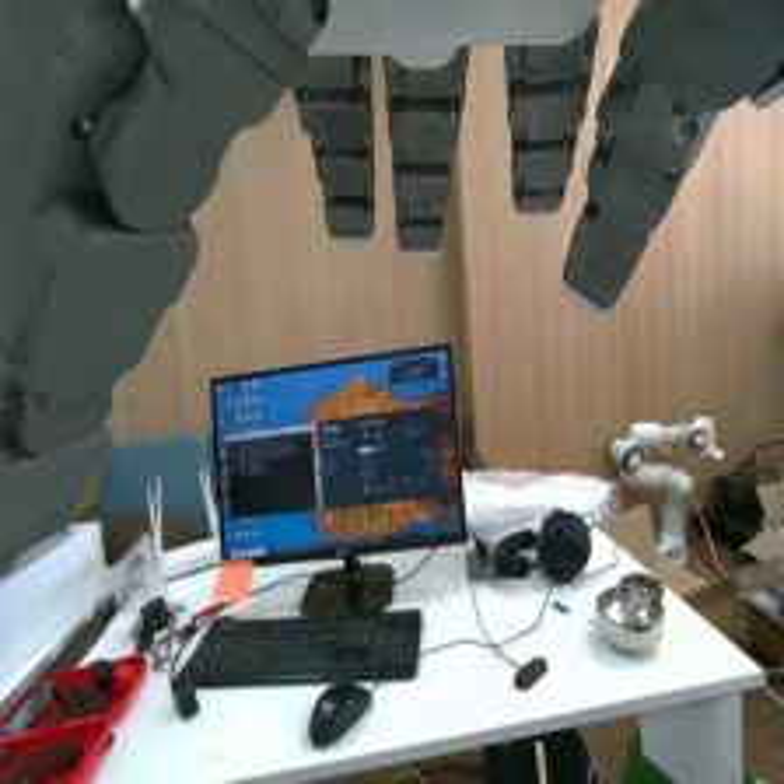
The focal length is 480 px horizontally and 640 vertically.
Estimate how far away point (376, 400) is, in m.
1.056
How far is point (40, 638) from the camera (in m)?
1.047
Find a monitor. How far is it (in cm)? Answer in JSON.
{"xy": [348, 460], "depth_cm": 105.6}
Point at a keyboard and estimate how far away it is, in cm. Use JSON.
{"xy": [372, 645], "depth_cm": 88.2}
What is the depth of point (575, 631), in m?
0.867
